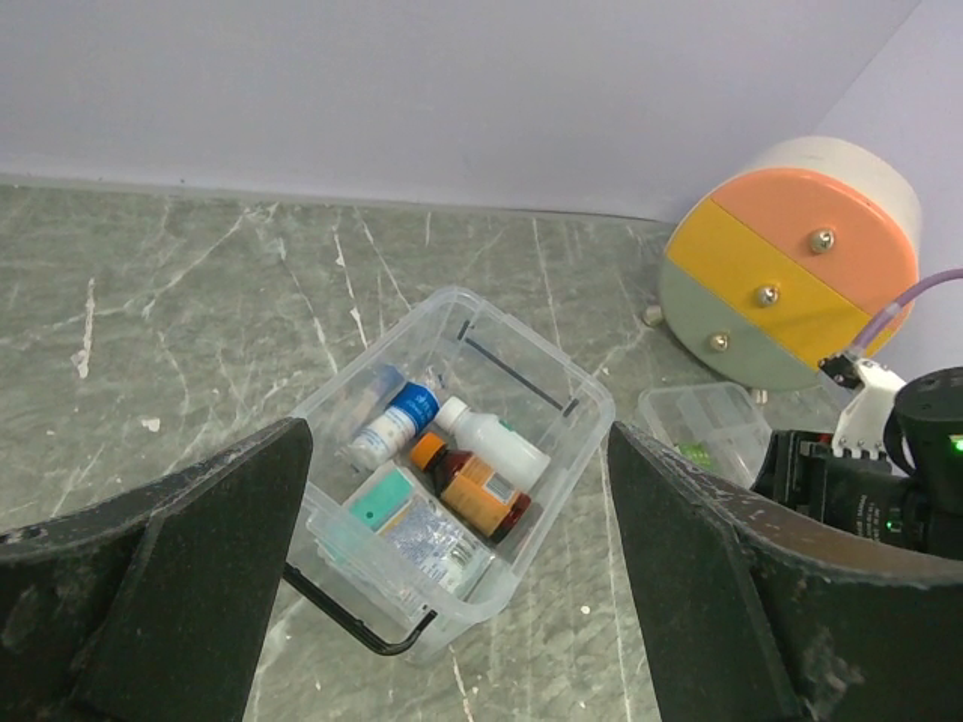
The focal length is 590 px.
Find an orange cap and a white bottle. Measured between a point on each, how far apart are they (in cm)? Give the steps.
Orange cap: pixel (429, 444), depth ≈ 46.8 cm
White bottle: pixel (479, 435), depth ≈ 48.5 cm
Gap in the image plane ≈ 4.0 cm
Depth gap = 48.5 - 46.8 = 1.7 cm
Straight-line distance = sqrt(gap in the image plane^2 + depth gap^2) = sqrt(4.0^2 + 1.7^2) = 4.3 cm
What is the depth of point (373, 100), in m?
0.612
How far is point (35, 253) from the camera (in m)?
0.495
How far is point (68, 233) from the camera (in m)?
0.518
